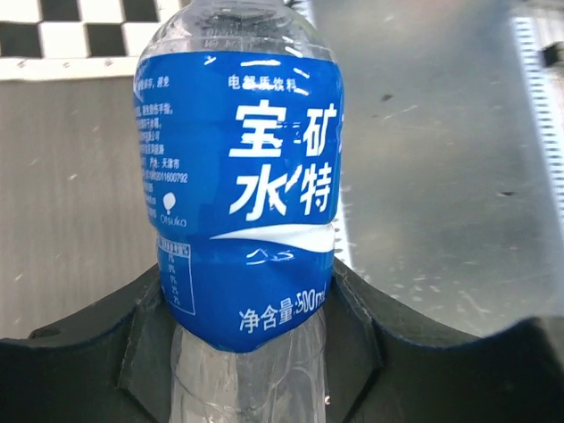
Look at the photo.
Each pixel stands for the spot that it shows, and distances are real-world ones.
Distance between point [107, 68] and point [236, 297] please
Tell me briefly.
Around 34.9 cm.
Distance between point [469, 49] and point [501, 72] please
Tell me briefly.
Around 5.8 cm.
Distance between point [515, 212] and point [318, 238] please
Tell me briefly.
Around 51.3 cm.
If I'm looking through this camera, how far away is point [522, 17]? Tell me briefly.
Estimated at 59.8 cm.
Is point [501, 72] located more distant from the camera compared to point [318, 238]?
yes
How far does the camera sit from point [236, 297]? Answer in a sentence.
I'd estimate 8.9 cm.
